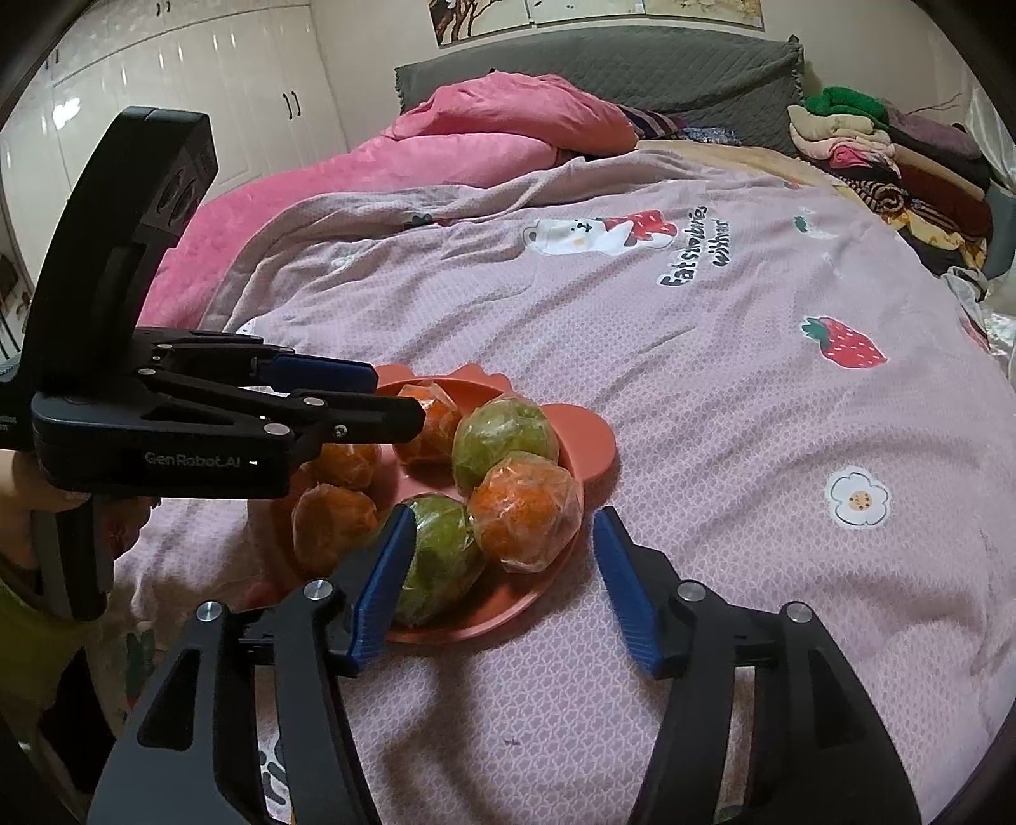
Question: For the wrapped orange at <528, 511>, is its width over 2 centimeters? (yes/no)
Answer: Yes.

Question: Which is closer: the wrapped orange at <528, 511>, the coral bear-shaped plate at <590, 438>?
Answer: The wrapped orange.

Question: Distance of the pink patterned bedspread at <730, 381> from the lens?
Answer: About 18.0 centimeters.

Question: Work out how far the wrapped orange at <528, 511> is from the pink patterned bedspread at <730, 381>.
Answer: About 13.6 centimeters.

